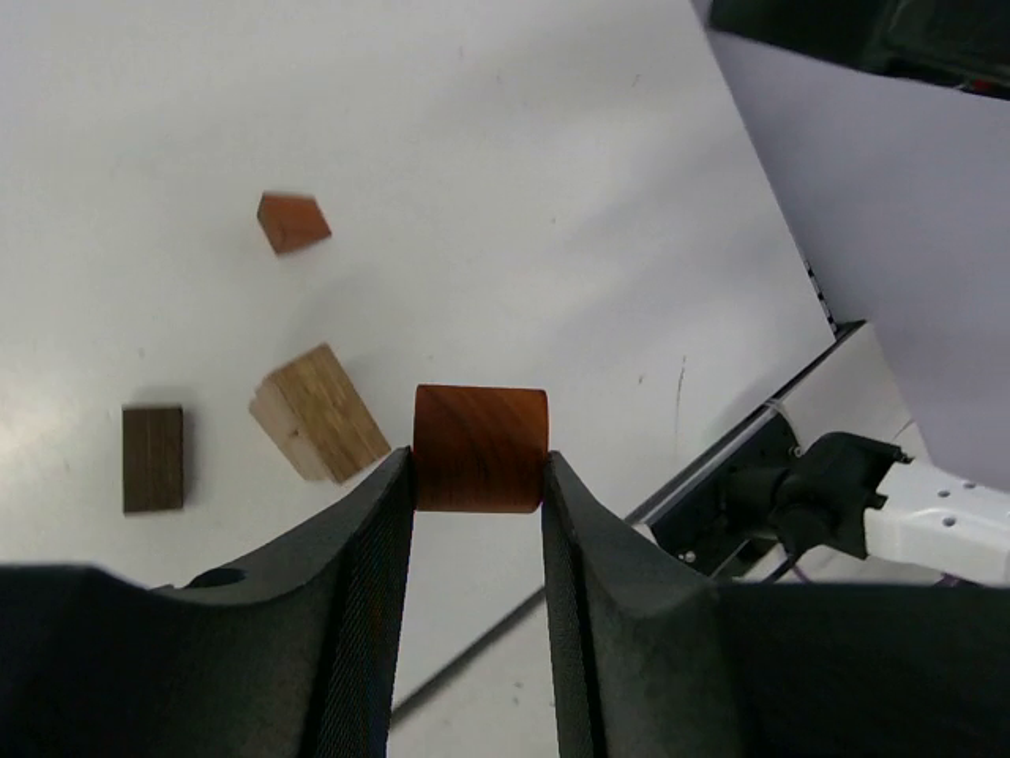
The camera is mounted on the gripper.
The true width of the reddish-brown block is 3.0cm.
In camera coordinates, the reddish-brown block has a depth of 13.8cm.
